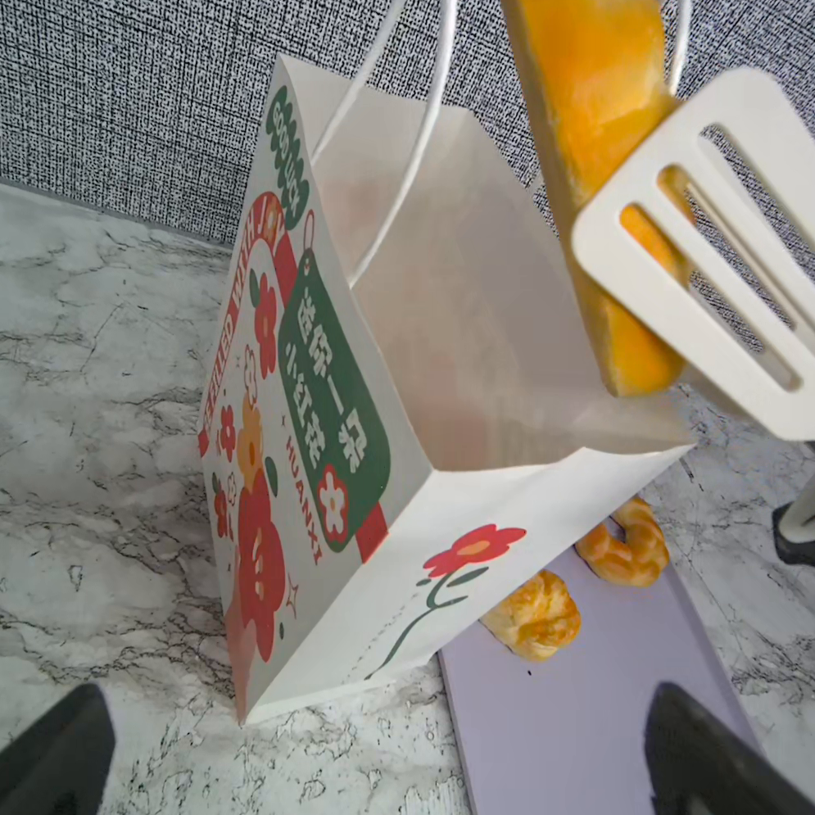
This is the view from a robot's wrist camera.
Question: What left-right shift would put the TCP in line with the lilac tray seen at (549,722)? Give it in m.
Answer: right by 0.128 m

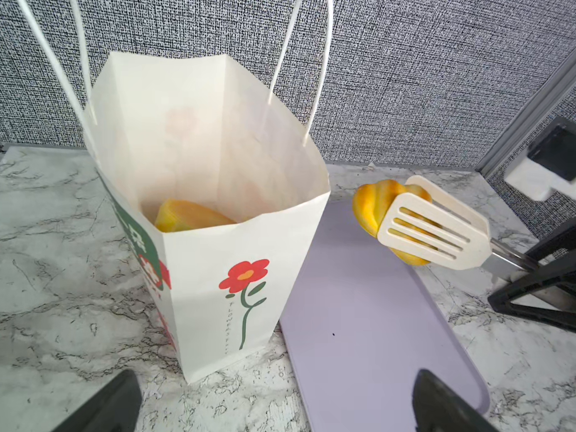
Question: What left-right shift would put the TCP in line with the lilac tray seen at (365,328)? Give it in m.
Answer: right by 0.141 m

